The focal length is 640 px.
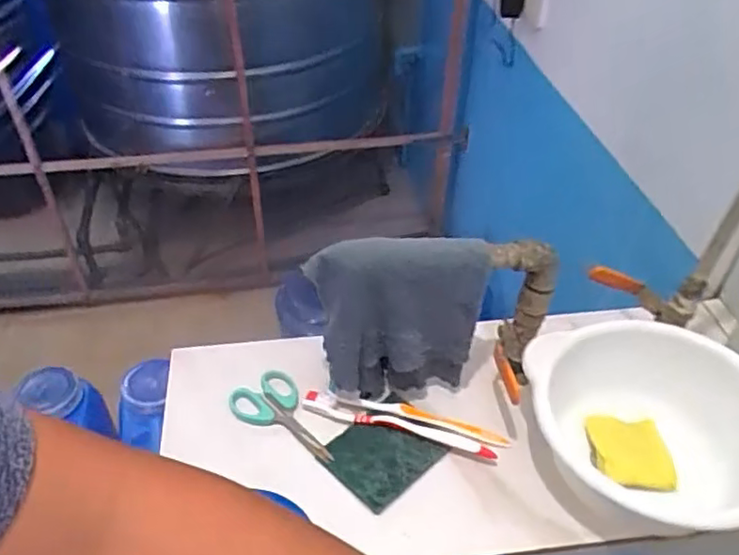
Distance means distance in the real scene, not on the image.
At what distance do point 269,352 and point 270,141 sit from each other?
49.22 inches

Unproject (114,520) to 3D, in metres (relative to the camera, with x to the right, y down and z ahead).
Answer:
(-0.114, 0.109, 0.276)

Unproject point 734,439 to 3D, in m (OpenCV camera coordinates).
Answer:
(0.311, 0.139, 0.534)

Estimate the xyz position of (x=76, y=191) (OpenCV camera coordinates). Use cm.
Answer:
(-90.8, -26.1, 198.5)

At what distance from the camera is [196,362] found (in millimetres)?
678

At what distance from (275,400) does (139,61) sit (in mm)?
1381

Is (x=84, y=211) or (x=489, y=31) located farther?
(x=84, y=211)

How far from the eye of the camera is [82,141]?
204.7 centimetres

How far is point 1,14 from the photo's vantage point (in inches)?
61.51

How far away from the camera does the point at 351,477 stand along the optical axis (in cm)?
54.5

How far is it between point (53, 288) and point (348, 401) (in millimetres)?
1704

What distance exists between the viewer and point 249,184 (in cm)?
186.5

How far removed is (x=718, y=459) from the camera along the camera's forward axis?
1.776 feet

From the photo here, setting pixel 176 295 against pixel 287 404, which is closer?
pixel 287 404

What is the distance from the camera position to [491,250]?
544 millimetres

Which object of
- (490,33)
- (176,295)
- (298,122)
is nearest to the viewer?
(490,33)

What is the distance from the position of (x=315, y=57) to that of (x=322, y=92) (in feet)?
0.32

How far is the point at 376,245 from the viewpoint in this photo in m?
0.54

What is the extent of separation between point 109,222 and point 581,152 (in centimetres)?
143.5

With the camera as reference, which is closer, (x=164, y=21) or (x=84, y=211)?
(x=164, y=21)

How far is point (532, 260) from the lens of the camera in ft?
1.78

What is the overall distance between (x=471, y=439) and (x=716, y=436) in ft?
0.69

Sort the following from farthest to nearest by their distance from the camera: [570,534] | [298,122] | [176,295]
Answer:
[176,295] → [298,122] → [570,534]
